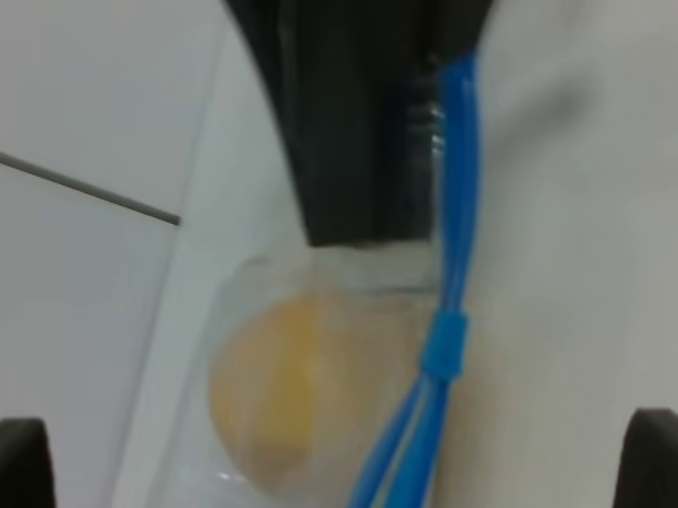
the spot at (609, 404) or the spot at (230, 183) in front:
The spot at (609, 404).
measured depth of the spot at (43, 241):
52.4 centimeters.
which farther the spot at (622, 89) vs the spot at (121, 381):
The spot at (121, 381).
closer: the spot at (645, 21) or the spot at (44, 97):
The spot at (645, 21).
